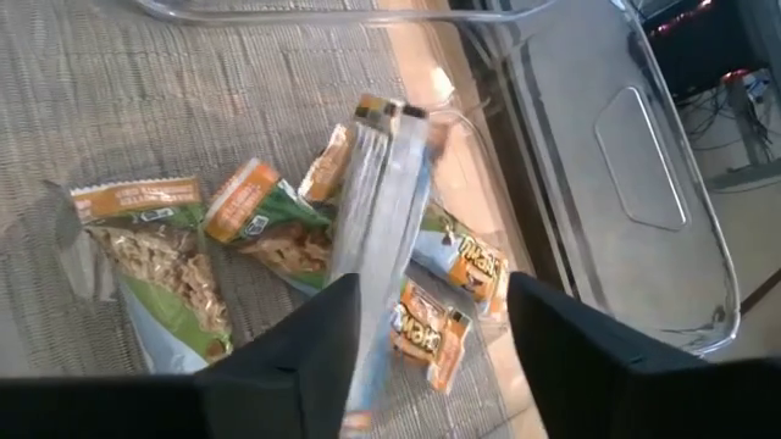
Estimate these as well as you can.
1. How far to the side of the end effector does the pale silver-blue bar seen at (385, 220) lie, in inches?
0.6in left to line up with the pale silver-blue bar seen at (385, 220).
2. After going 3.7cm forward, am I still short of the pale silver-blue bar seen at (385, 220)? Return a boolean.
true
